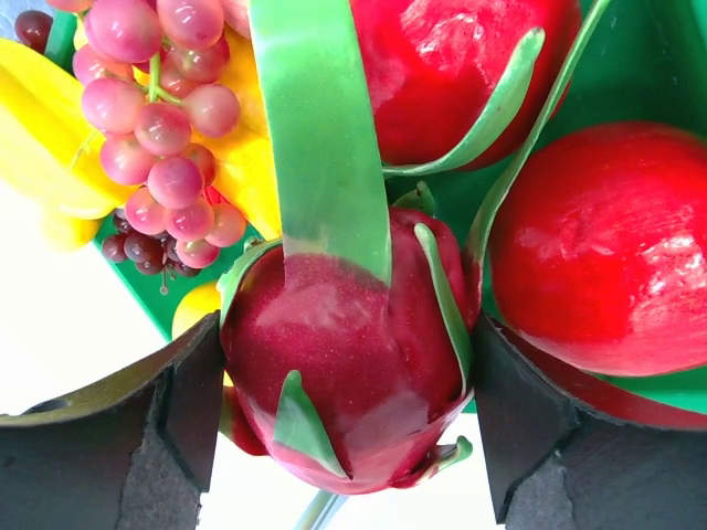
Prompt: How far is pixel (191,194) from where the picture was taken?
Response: Around 0.148 meters.

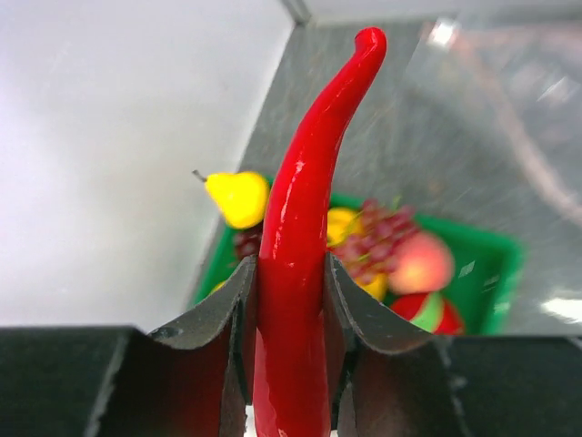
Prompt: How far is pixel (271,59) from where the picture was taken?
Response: Around 0.667 meters.

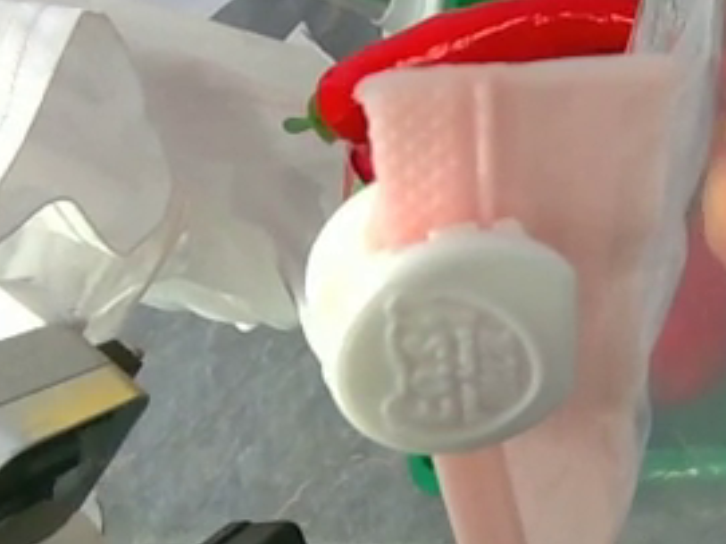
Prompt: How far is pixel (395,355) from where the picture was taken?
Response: Around 0.072 meters.

